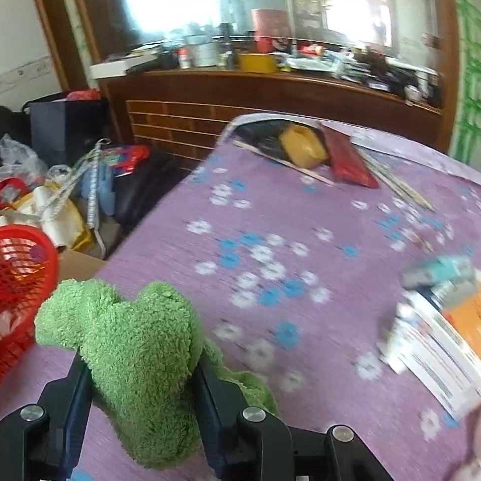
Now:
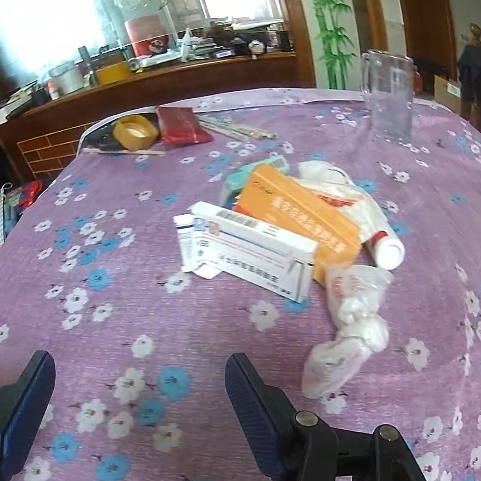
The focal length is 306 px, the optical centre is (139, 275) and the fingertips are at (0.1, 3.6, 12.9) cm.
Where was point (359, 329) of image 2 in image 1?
out of view
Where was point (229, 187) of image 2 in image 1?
[429, 277]
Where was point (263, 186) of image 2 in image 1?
[480, 311]
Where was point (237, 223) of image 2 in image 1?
[448, 335]
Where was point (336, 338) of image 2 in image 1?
[471, 463]
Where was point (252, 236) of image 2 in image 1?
[455, 354]
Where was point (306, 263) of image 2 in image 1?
out of view
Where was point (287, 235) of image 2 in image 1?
[479, 365]
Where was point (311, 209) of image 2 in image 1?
out of view
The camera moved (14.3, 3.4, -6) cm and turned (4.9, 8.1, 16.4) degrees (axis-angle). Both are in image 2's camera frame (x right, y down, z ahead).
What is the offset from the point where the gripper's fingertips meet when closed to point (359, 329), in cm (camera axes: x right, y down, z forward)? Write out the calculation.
Same point in image 1: out of view, so can't triangulate
Estimated depth ≈ 15.1 cm
Right of the camera ≈ 13.6 cm
Down from the camera ≈ 3.4 cm
From the fingertips = (right, down, depth) − fingertips = (13.6, 3.4, 15.1) − (0.1, 3.6, 12.9) = (13.5, -0.2, 2.2) cm
Between the fingers? no
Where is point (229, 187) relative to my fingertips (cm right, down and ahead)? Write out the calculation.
Same point in image 1: (429, 277)
Lens distortion: too large to triangulate
Estimated depth ≈ 28.2 cm
Right of the camera ≈ 8.8 cm
Down from the camera ≈ -8.7 cm
From the fingertips = (right, down, depth) − fingertips = (8.8, -8.7, 28.2) − (0.1, 3.6, 12.9) = (8.7, -12.3, 15.3) cm
Between the fingers? no
